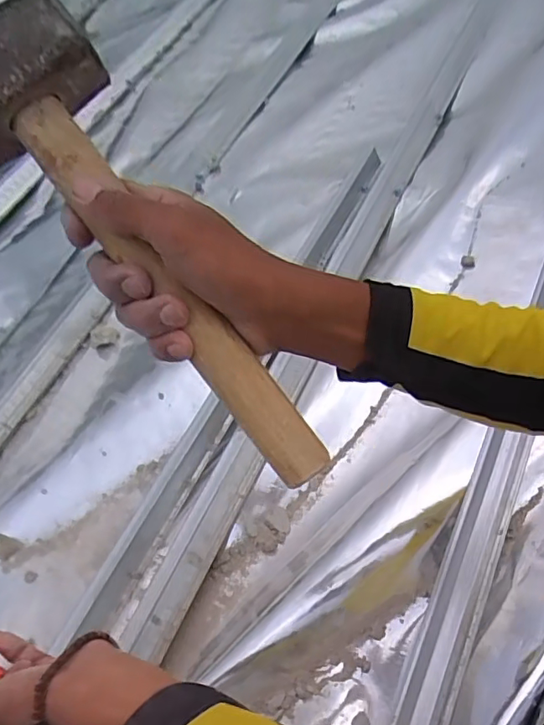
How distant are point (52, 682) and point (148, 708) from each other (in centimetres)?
6.1

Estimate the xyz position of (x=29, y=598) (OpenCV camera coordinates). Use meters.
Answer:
(-0.291, 0.296, 0.651)

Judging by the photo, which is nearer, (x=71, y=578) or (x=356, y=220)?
(x=71, y=578)

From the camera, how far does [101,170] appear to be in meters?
0.349

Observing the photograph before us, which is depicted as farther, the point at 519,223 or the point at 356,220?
the point at 356,220

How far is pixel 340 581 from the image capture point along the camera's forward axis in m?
0.553

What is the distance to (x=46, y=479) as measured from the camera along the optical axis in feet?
2.504

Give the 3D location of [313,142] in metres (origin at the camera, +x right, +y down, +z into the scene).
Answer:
(0.093, -0.371, 1.124)

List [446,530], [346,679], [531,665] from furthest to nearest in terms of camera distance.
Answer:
1. [446,530]
2. [346,679]
3. [531,665]

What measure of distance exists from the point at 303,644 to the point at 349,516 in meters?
0.153

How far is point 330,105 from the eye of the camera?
123.5cm

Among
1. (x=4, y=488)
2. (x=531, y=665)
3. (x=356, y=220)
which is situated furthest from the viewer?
(x=356, y=220)

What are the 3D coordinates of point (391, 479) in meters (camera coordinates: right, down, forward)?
(0.144, 0.145, 0.614)

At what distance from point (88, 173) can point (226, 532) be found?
0.410 meters

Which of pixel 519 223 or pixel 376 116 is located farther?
pixel 376 116

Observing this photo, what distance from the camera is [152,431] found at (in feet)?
2.562

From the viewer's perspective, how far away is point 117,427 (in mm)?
795

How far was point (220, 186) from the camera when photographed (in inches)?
43.80

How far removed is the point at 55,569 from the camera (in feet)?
2.201

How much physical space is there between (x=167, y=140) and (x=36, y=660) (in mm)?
1119

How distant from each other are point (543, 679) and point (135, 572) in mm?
456

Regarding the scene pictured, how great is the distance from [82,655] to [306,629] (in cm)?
28.2

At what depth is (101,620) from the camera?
0.587m
